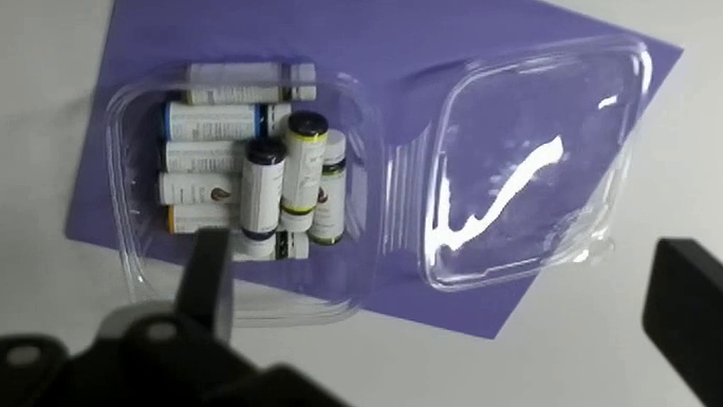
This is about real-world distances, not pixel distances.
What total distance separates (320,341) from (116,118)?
0.784 feet

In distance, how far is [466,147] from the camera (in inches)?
19.77

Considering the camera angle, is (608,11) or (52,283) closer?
(608,11)

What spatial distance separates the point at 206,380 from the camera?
0.334ft

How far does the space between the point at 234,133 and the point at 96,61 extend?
0.304ft

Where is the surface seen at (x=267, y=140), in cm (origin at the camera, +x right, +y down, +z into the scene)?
(-5.5, -3.7, 45.0)

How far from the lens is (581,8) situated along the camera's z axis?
17.81 inches

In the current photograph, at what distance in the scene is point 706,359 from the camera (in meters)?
0.145

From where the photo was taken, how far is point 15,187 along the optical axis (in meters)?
0.496

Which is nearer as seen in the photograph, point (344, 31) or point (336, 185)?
point (344, 31)

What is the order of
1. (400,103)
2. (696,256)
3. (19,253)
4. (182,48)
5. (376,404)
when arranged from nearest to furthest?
1. (696,256)
2. (182,48)
3. (400,103)
4. (19,253)
5. (376,404)

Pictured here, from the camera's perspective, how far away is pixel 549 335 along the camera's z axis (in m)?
0.614

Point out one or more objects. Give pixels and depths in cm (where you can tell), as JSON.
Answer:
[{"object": "white cylinders", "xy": [259, 191], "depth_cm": 45.2}, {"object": "clear container", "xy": [343, 275]}, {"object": "clear lid", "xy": [537, 126]}]

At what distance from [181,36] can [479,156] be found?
0.667 feet

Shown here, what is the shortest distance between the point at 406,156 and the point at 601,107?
124 mm

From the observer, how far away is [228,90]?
0.435 metres

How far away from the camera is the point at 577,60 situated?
0.472 metres

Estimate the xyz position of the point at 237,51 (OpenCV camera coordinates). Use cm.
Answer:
(-7.3, -9.0, 44.9)
